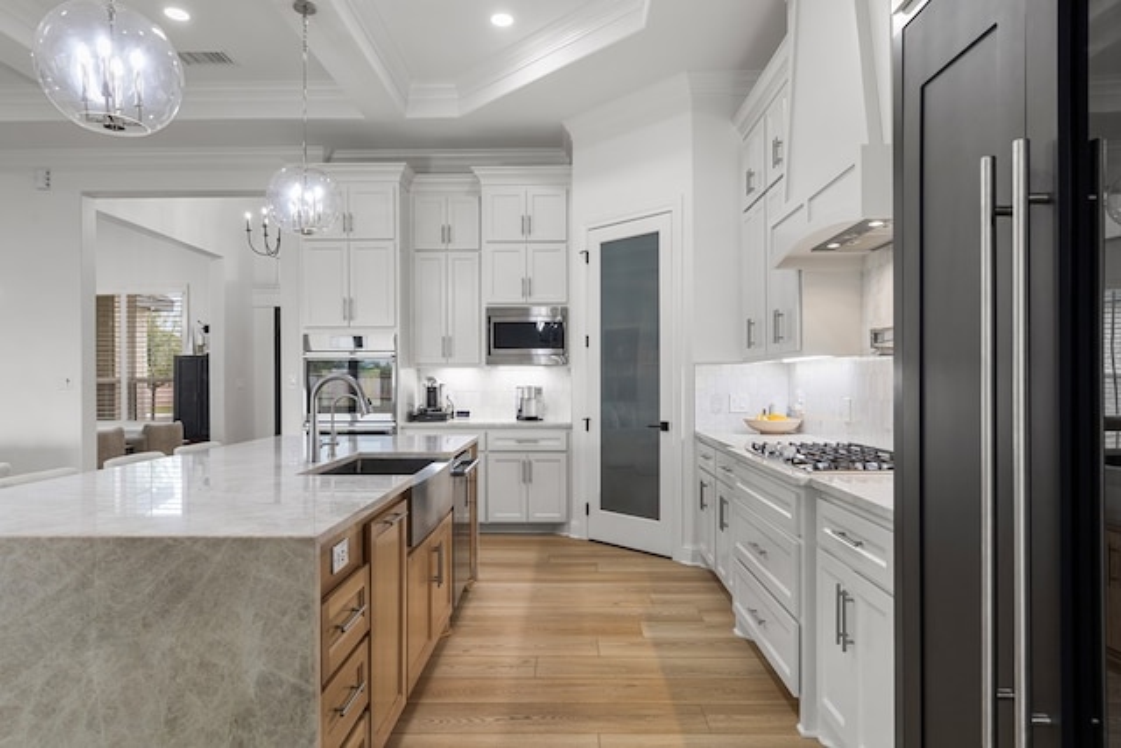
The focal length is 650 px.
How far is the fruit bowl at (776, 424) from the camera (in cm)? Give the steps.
Opposite edges: (745, 423), (802, 423)
Actual size ≈ 35.2 cm
Size in the image = 802 - 745 = 57 px
Distance from the camera = focal length × actual size / size in the image = 650 × 35.2 / 57 = 401.4 cm
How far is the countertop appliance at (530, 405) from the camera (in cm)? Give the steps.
Opposite edges: (530, 385), (530, 421)
Actual size ≈ 30.9 cm
Size in the image = 421 - 385 = 36 px
Distance from the camera = focal length × actual size / size in the image = 650 × 30.9 / 36 = 557.9 cm
